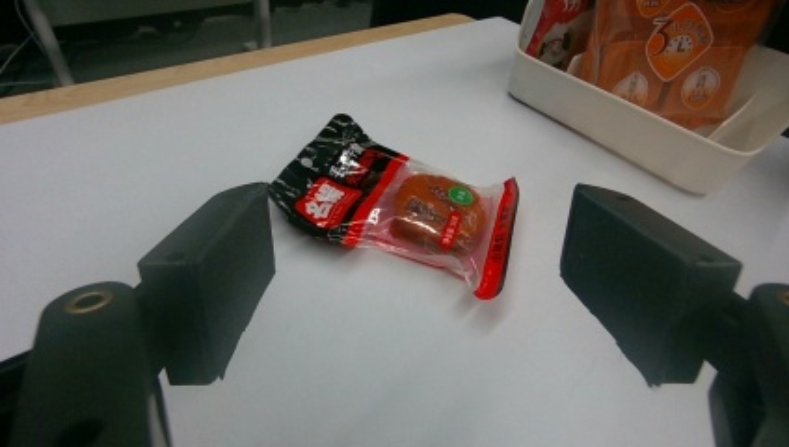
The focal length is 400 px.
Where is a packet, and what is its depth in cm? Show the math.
Pixel: (363, 198)
Edges: (293, 161), (509, 244)
Apparent size = √((509 − 293)² + (244 − 161)²) = 231 px
True size ≈ 14.9 cm
Depth = focal length × true size ÷ apparent size = 400 × 14.9 ÷ 231 = 25.8 cm
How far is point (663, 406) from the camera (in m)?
0.202
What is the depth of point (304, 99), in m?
0.360
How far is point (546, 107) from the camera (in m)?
0.399
